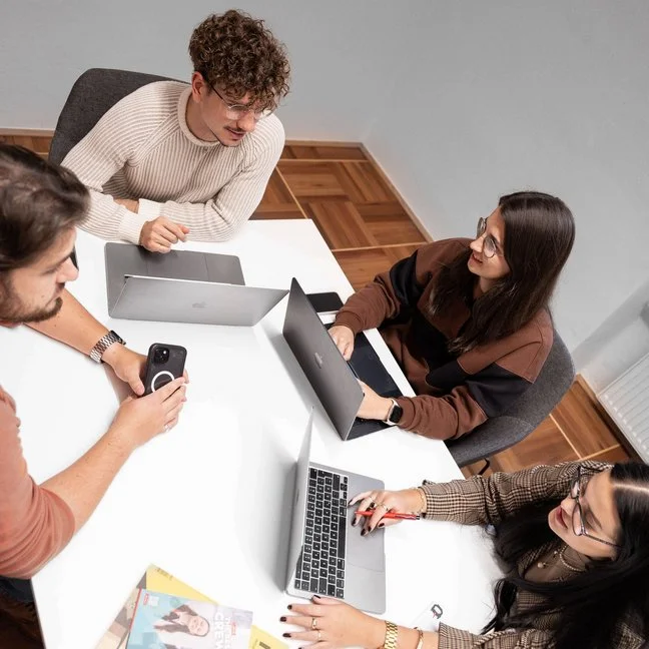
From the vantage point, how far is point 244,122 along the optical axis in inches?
59.3

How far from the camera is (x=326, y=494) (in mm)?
1241

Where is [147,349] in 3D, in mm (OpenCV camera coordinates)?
(-399, 55, 1344)

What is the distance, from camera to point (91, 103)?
1.62m

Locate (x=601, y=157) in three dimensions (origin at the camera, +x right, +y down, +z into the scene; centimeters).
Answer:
(118, -71, 253)

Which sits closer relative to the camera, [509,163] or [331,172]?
[509,163]

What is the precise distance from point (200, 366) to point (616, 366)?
7.07 feet

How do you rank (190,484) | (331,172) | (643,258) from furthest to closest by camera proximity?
(331,172)
(643,258)
(190,484)

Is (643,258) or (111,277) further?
(643,258)

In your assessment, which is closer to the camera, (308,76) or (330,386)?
(330,386)

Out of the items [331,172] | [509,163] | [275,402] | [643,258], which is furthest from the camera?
[331,172]

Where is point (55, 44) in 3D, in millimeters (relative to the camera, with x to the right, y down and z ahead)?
(-1138, -1185, 2521)

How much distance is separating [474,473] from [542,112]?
1.65 metres

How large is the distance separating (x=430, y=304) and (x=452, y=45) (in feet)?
6.65

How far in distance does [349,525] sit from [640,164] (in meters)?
2.00

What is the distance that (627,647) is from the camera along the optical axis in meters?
1.13

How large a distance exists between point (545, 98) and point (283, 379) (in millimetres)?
2040

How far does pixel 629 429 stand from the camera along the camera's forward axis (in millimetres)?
2695

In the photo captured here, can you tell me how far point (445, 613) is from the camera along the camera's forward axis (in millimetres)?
1188

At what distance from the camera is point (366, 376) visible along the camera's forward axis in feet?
5.17

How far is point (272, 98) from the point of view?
1.49 m

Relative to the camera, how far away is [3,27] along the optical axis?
7.80 feet

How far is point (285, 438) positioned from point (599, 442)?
1997mm
